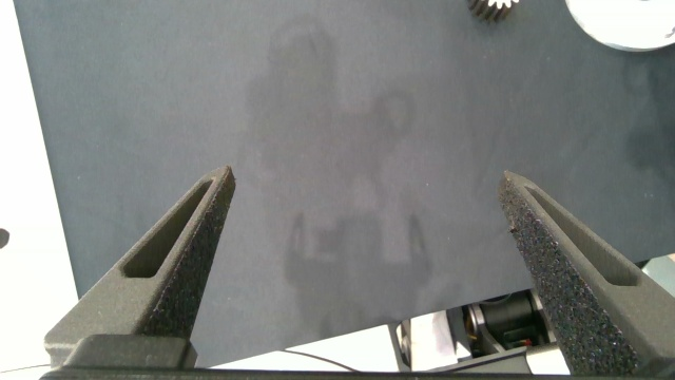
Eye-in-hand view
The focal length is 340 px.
What's the depth of the spot at 520,187 in this frame?
A: 2.5 in
B: 4.4 in
-> B
Which one's further back, the spot at 270,117 or the spot at 591,347?
A: the spot at 591,347
B: the spot at 270,117
-> B
For this image, determine the depth of the spot at 580,329.
A: 6.3 in
B: 3.2 in
-> B
Estimate, in the real 3D scene, the distance from the spot at 609,285 to the spot at 270,117.
A: 19.7 in
B: 11.7 in
-> B
